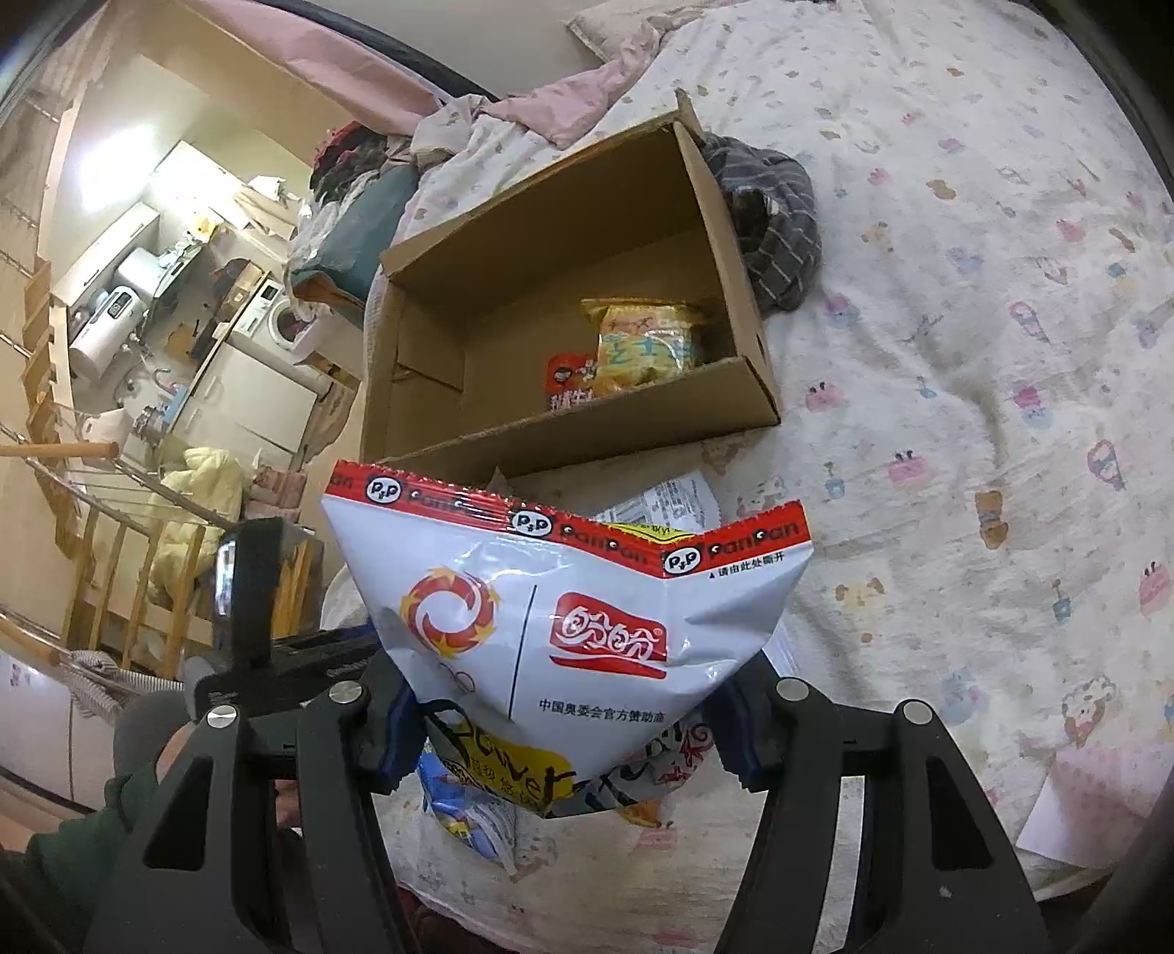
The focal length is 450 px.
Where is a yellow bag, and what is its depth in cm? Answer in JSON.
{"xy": [646, 344], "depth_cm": 24.6}
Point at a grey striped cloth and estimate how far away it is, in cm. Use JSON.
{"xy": [771, 219], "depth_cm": 23.0}
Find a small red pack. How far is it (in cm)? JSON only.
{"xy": [569, 377], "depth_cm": 34.0}
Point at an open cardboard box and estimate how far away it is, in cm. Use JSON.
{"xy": [573, 433], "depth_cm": 24.9}
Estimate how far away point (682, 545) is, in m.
0.088
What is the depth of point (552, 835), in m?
0.185
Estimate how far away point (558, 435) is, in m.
0.251
